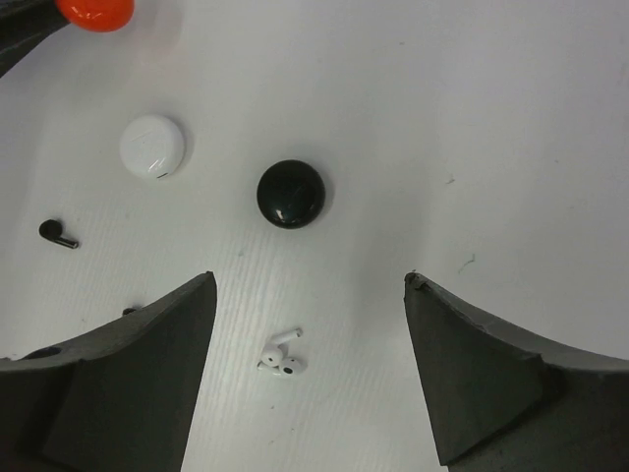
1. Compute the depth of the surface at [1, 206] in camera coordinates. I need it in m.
Around 0.319 m.
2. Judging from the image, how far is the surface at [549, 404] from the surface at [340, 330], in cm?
21.9 cm
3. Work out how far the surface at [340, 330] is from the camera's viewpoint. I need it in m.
Depth: 0.274 m.
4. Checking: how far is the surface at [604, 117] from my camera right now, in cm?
It's about 25.7 cm away.
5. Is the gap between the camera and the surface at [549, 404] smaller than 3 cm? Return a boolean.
False
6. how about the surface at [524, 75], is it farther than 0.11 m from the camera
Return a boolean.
True
